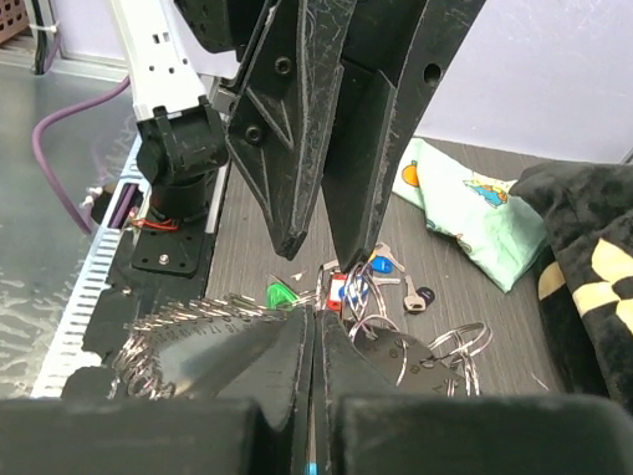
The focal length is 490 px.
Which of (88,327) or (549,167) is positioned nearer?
(88,327)

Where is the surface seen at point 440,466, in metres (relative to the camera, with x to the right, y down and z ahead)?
(0.008, 0.015, 0.031)

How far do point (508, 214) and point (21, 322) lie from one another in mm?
588

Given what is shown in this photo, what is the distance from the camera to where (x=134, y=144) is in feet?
2.181

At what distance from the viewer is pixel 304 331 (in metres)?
0.120

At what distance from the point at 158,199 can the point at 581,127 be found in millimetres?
735

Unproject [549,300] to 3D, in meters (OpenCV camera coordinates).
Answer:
(0.274, 0.074, 0.566)

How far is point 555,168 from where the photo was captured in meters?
0.592

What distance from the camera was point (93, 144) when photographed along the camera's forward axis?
65.0cm

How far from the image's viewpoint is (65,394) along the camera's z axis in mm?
427

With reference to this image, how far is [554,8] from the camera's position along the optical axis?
0.716m

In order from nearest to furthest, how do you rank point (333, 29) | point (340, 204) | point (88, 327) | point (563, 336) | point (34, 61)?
point (333, 29), point (340, 204), point (88, 327), point (563, 336), point (34, 61)

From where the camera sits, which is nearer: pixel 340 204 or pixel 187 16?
pixel 340 204

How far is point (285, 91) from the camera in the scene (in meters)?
0.190

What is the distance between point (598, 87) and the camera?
0.808 meters

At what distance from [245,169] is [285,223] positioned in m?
0.046

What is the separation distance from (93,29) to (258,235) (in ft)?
1.411

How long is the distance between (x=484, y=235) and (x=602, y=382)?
23.8 cm

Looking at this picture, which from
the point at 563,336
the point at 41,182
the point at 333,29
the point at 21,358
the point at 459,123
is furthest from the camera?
the point at 459,123

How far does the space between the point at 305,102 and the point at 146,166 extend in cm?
39.0

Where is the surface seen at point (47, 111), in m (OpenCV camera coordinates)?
(-0.370, -0.174, 0.681)

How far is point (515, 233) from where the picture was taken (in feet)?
2.115
